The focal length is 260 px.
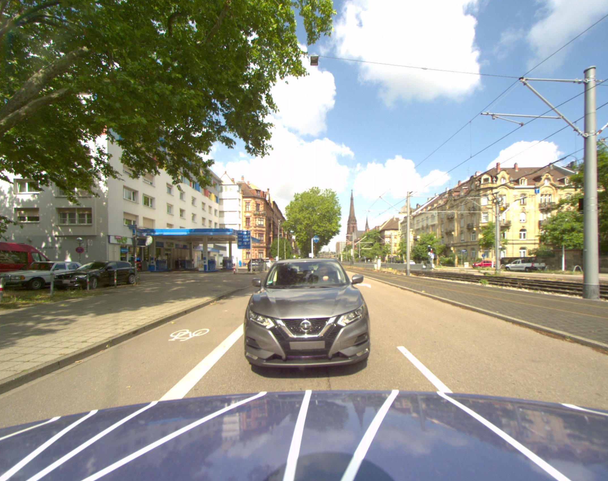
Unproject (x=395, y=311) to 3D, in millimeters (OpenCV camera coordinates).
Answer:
(2809, 2164, 7602)

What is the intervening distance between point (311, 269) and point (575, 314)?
712 centimetres

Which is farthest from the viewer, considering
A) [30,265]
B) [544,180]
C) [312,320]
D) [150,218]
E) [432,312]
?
[544,180]

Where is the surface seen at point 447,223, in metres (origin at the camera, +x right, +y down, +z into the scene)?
(37.56, -4.16, 66.94)

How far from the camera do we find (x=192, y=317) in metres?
7.97

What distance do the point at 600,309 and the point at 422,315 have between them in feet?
16.4

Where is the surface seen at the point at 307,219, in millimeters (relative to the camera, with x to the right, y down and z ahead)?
(1050, -5141, 64405)

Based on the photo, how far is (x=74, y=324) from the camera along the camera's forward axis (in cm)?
648

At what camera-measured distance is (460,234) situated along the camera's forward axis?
61.0m

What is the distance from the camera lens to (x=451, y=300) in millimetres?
8668

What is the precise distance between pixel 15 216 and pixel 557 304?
133 ft

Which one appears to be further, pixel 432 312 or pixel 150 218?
pixel 150 218

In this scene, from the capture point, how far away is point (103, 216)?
25543 mm

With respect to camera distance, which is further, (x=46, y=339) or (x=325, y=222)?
(x=325, y=222)

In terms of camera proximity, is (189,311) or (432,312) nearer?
(432,312)

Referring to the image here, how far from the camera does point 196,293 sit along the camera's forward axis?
490 inches

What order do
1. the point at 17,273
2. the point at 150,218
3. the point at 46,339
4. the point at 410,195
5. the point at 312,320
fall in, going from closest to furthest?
the point at 312,320 → the point at 46,339 → the point at 17,273 → the point at 410,195 → the point at 150,218

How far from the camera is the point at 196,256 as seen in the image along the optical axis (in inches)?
1773

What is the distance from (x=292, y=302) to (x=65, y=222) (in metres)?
31.9

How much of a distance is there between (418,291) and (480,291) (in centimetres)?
283

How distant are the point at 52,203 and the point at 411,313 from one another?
110 feet

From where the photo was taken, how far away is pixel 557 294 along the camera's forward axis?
10.4 meters

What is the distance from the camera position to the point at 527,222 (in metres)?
51.8
